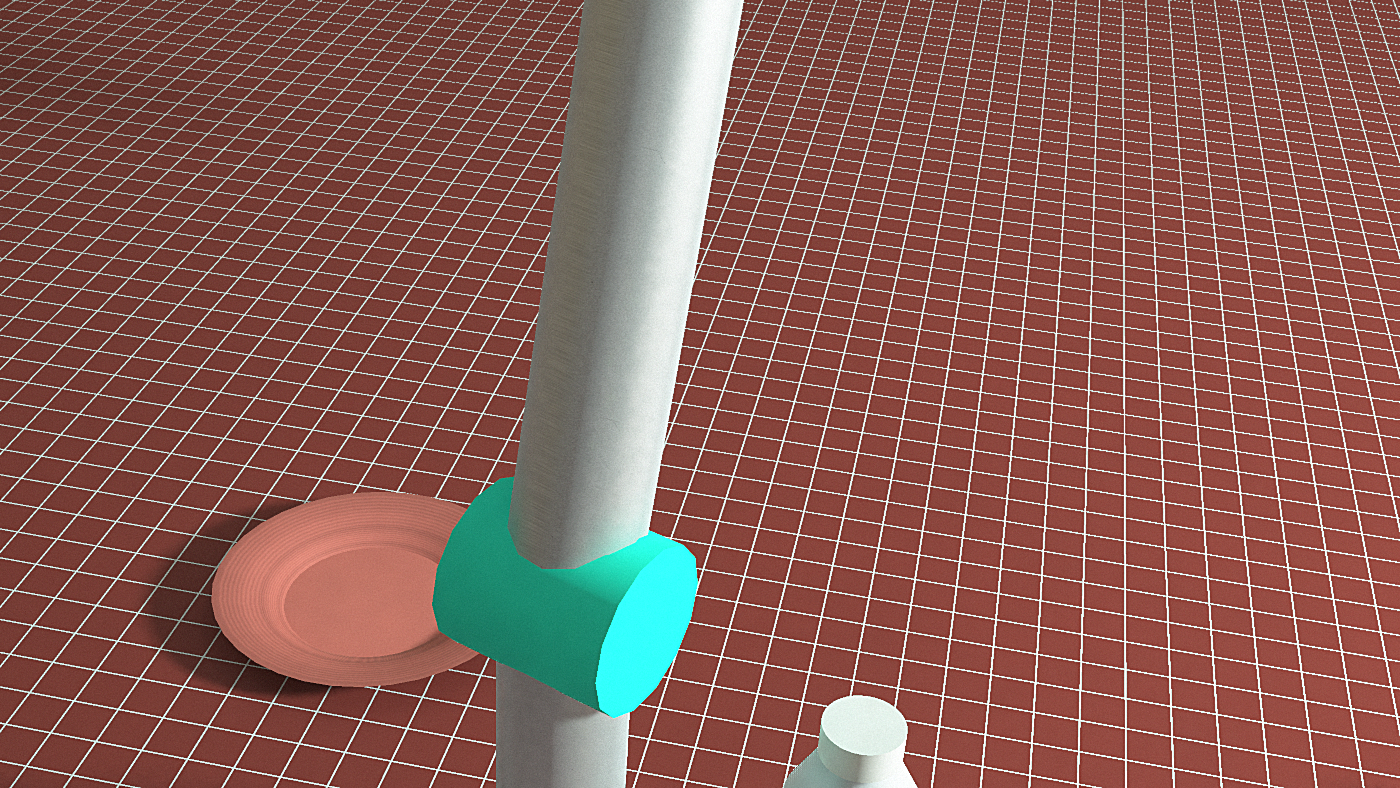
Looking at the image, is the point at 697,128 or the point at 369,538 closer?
the point at 697,128

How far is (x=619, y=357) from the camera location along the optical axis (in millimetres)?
541

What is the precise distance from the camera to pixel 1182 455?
1.007 m

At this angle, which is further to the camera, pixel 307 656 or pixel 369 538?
pixel 369 538

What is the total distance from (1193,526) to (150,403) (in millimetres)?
563

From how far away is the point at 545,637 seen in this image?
0.567 metres

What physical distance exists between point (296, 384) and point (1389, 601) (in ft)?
1.935

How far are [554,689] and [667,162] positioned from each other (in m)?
0.180

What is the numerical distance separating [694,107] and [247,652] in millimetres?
397

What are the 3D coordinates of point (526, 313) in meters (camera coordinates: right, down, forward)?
(-0.105, -0.049, 1.093)

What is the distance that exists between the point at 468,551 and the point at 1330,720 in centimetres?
45.0

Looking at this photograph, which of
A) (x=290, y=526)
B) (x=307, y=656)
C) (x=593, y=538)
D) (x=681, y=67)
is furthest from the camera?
(x=290, y=526)

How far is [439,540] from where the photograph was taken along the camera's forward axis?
0.885 meters

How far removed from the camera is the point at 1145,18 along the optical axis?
62.61 inches

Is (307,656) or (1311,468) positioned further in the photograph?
(1311,468)

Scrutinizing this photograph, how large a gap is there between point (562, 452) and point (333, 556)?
35.6 centimetres

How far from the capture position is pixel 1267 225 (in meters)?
1.258

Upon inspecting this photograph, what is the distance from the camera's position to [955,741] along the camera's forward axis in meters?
0.801

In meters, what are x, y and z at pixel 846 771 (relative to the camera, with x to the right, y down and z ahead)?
(0.050, 0.130, 0.623)

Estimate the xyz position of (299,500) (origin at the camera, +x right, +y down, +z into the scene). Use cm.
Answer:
(-20.3, 5.4, 92.1)

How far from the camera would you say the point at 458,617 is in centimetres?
58.4

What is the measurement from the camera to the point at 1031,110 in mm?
1402

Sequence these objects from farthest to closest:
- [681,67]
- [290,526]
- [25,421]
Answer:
[25,421], [290,526], [681,67]
